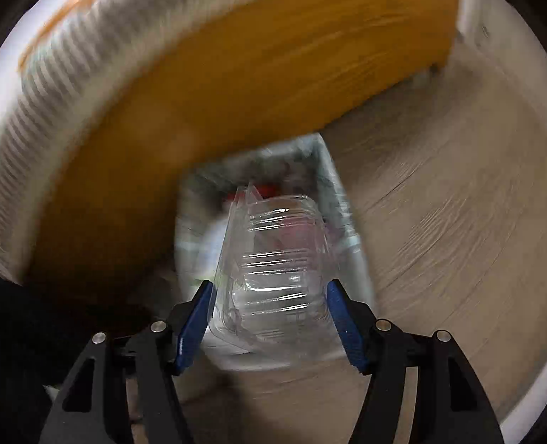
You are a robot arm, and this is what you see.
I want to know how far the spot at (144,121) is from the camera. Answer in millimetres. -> The camera is separated from the spot at (144,121) by 195 mm.
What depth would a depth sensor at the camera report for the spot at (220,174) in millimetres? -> The spot at (220,174) lies at roughly 316 mm from the camera.
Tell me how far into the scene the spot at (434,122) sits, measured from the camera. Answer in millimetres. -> In this image, the depth of the spot at (434,122) is roughly 441 mm.
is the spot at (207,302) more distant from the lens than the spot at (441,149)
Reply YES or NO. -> NO
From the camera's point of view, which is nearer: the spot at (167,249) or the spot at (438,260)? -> Between the spot at (167,249) and the spot at (438,260), the one that comes first in depth is the spot at (438,260).
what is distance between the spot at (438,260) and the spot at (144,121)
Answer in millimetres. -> In the real scene, the spot at (438,260) and the spot at (144,121) are separated by 569 mm, point to point.
